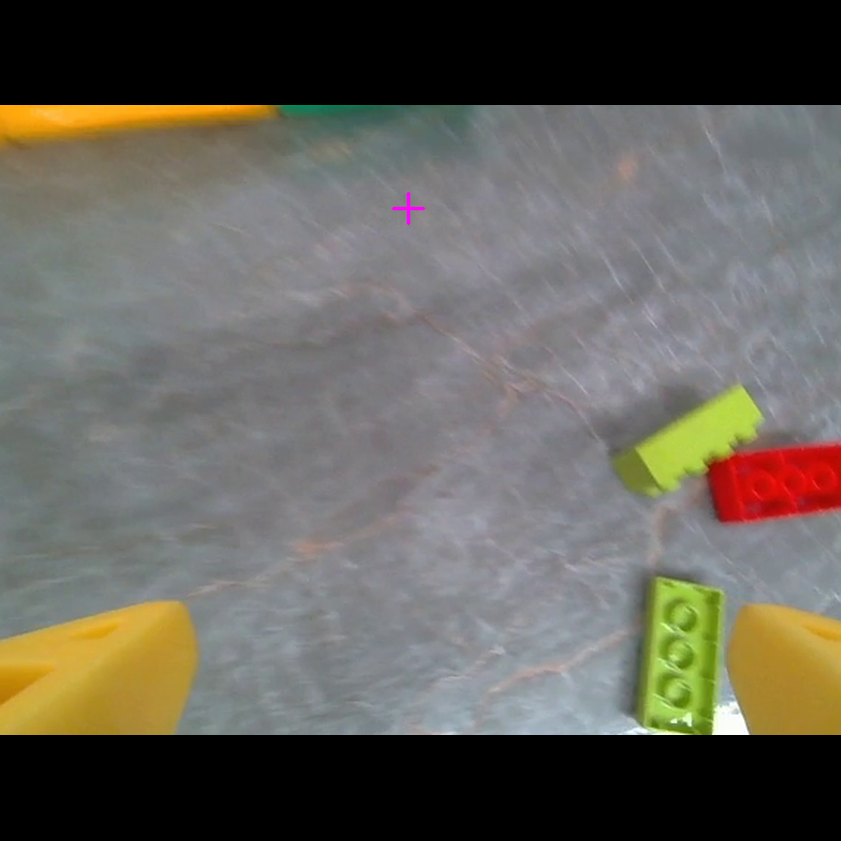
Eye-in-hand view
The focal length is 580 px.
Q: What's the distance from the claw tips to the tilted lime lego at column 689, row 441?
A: 19.8 centimeters.
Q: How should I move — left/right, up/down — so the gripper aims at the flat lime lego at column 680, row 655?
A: 10.0 centimeters right, then 13.7 centimeters down.
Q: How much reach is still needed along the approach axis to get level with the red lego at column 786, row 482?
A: 16.7 centimeters.
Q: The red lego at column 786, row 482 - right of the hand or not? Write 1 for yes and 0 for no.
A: 1
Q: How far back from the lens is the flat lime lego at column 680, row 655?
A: 25.8 centimeters.
